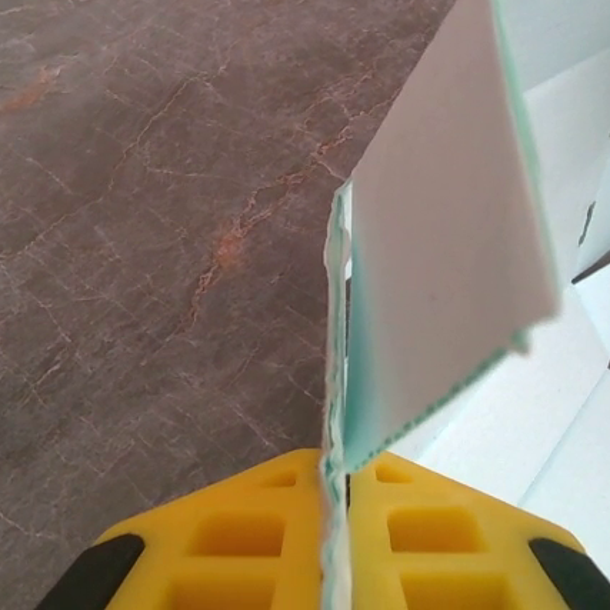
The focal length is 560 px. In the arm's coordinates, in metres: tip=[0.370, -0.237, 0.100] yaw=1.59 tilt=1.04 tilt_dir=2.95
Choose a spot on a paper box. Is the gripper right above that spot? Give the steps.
Paper box: pixel (596, 102)
Spot straight below the gripper: (334, 476)
Offset right in the image ≈ 0.086 m
Offset up in the image ≈ 0.114 m
Image right, in the arm's axes = (cos(yaw), sin(yaw)) = (cos(1.59), sin(1.59)) = (-0.019, 1.000)
Image up, in the arm's axes = (-sin(yaw), cos(yaw)) = (-1.000, -0.019)
Move = offset right × image right + offset up × image up = 0.086 × (-0.019, 1.000) + 0.114 × (-1.000, -0.019) = (-0.116, 0.084) m
Target = tip + move = (0.370, -0.237) + (-0.116, 0.084) = (0.254, -0.153) m
Length of the move = √((-0.116)² + 0.084²) = 0.143 m
Lined up (within 0.02 m)? 0.143 ≥ 0.02, so no
